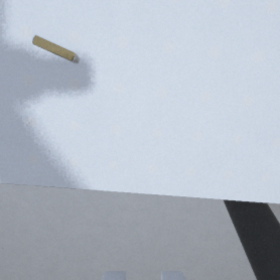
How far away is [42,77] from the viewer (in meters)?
0.359

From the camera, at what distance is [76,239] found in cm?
160.6

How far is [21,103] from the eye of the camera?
370 millimetres

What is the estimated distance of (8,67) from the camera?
35.4 cm

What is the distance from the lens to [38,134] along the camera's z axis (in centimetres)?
38.6

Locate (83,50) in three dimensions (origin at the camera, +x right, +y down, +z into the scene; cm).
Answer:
(-5.9, -9.3, 34.8)

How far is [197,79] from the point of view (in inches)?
14.28

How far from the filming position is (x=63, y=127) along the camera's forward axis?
383 millimetres

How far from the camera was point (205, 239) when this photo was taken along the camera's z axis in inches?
63.86

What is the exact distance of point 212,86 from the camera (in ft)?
1.202
